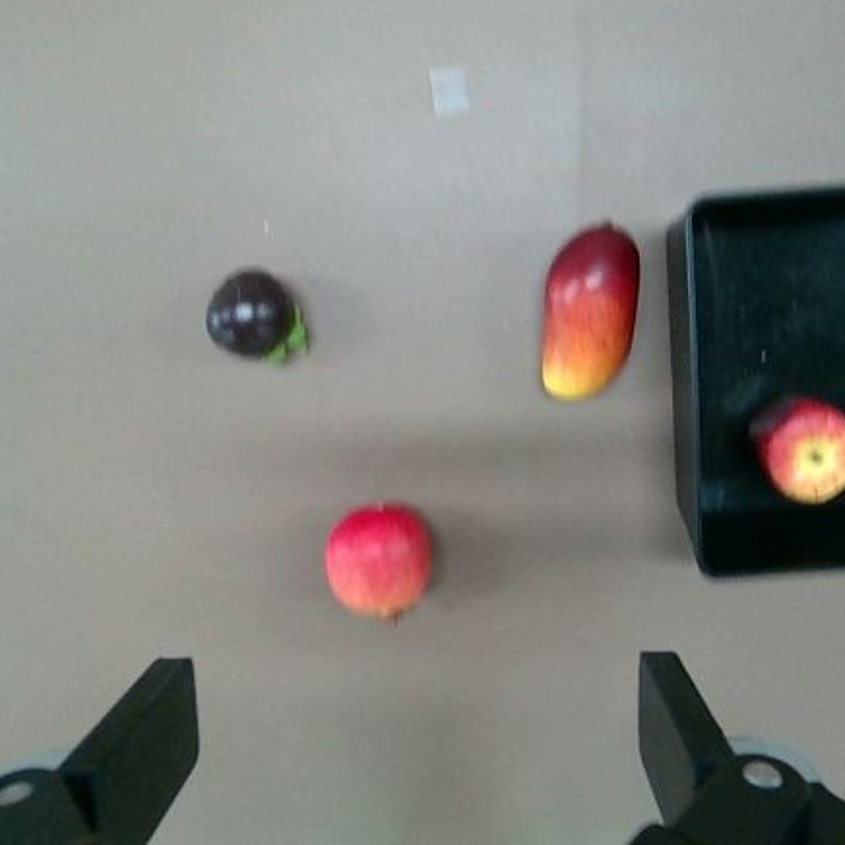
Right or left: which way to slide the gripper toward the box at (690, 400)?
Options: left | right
right
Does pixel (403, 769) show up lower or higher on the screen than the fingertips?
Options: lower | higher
lower
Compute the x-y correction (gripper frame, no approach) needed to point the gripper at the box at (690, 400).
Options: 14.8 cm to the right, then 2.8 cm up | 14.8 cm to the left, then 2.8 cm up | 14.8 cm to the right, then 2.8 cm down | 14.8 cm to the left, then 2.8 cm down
14.8 cm to the right, then 2.8 cm up
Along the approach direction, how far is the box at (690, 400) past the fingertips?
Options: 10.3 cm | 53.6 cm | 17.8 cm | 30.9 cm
30.9 cm
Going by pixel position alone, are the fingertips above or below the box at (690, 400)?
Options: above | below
below
